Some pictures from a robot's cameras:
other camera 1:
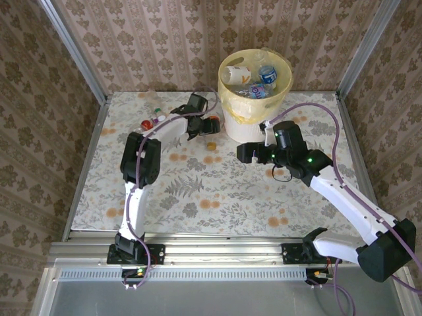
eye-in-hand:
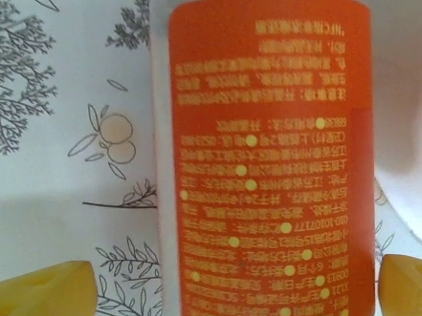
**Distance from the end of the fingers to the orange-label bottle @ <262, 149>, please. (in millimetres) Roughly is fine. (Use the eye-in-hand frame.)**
About 38 millimeters

